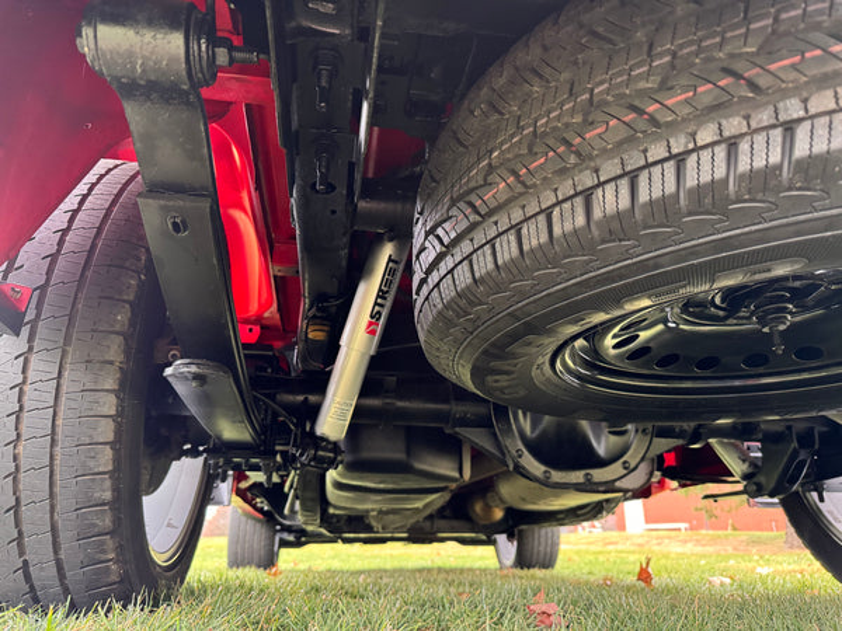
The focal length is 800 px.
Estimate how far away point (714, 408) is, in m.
1.358
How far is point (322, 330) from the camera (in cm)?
139.2
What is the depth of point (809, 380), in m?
1.328
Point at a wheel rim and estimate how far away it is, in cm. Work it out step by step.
Position in the image: (174, 509)
Opposite edges: (157, 561), (191, 459)
Size in pixels = sqrt((191 - 157)**2 + (561 - 459)**2) = 108 px
Real size ~ 25.0 cm
Depth = focal length * real size / size in pixels = 800 * 25.0 / 108 = 185.2 cm
